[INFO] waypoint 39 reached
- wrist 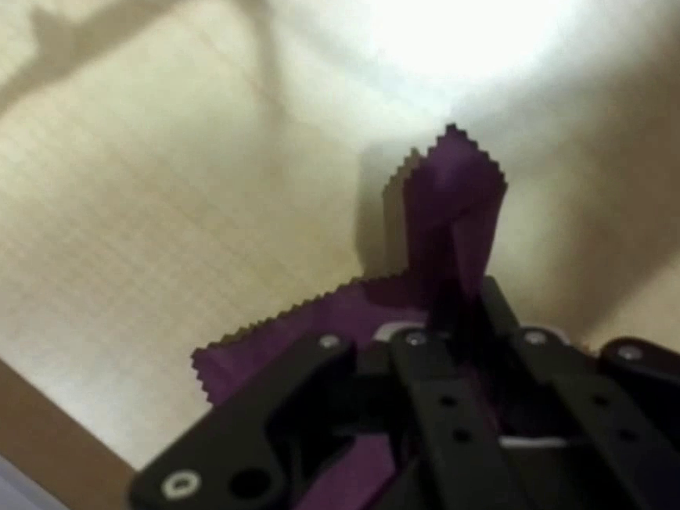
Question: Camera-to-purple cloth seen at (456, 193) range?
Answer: Approximately 163 mm

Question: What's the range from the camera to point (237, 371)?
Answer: Approximately 173 mm

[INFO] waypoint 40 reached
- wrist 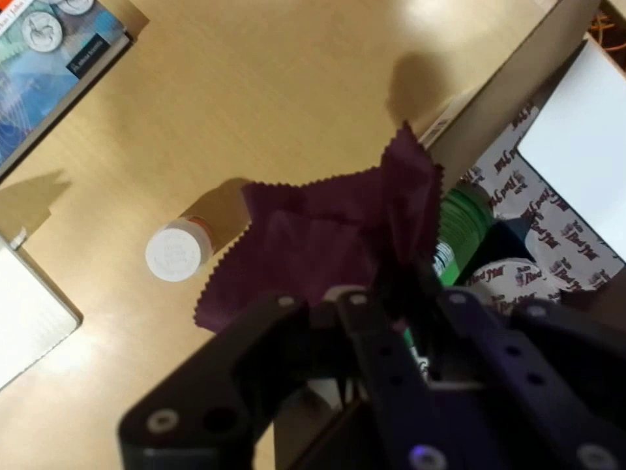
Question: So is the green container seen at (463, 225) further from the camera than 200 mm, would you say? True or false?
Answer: True

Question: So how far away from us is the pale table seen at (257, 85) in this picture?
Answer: Approximately 460 mm

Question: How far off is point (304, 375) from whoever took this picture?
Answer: Approximately 121 mm

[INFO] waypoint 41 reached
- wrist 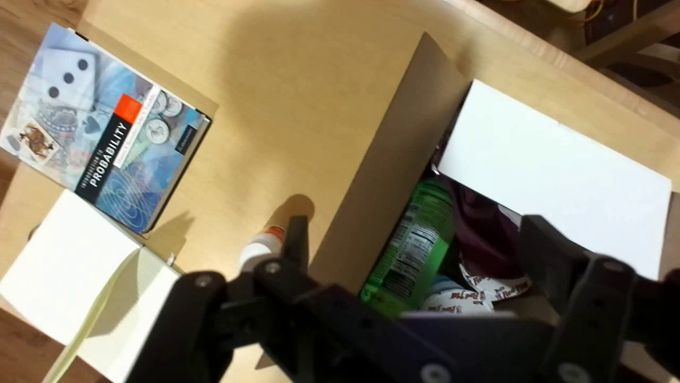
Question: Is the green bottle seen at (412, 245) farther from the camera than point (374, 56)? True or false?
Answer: False

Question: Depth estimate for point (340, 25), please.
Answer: Approximately 526 mm

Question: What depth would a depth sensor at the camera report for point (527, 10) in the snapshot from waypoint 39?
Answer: Approximately 174 mm

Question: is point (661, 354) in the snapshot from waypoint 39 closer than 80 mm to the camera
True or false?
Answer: False

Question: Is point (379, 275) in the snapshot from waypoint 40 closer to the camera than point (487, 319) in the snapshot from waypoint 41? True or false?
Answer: False

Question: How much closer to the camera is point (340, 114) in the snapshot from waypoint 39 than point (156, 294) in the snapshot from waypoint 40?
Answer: 304 mm

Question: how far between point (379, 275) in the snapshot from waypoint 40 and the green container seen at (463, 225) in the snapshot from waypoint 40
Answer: Approximately 247 mm

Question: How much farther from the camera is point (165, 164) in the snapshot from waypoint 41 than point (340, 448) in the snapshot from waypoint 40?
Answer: 458 mm

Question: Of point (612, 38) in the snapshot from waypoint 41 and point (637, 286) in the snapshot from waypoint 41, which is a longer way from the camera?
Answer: Point (612, 38) in the snapshot from waypoint 41

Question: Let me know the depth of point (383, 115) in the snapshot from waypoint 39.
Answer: Approximately 173 mm

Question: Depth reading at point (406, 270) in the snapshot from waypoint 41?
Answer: Approximately 408 mm

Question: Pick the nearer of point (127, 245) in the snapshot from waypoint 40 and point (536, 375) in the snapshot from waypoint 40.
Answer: Point (536, 375) in the snapshot from waypoint 40

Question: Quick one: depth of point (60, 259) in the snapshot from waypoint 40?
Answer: Approximately 463 mm

